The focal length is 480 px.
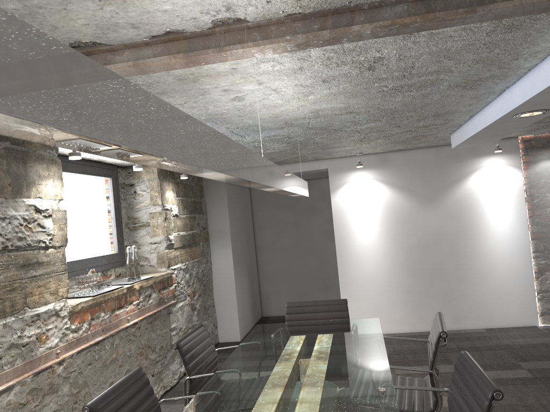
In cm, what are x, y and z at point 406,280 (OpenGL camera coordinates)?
(155, -88, -561)

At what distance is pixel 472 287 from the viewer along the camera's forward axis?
5484 mm

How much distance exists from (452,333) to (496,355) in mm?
887

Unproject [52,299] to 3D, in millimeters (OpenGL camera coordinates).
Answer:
(-1352, -571, -2900)

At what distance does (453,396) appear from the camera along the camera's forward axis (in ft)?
6.61

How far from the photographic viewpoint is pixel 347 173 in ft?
18.8

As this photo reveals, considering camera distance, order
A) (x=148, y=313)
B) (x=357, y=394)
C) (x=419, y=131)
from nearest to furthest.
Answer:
(x=357, y=394), (x=148, y=313), (x=419, y=131)

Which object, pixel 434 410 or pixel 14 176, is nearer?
pixel 434 410

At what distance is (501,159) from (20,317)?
5.02 metres

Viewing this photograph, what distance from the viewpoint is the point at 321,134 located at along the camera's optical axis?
3.95m

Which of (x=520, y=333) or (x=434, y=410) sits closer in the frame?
(x=434, y=410)

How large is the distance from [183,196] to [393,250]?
8.27ft

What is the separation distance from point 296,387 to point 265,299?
5128 mm

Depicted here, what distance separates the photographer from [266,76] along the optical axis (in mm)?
2203

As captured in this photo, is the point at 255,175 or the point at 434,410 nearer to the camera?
the point at 255,175

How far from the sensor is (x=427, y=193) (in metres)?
5.58

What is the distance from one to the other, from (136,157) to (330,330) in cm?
260

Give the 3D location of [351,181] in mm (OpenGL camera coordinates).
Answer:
(914, 300, -5729)

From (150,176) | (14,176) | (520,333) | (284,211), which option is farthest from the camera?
(284,211)

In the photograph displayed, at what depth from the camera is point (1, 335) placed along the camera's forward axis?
2.46 meters

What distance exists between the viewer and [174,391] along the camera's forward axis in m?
4.35

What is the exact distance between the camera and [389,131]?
4.14 metres

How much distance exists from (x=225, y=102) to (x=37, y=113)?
83.0 inches
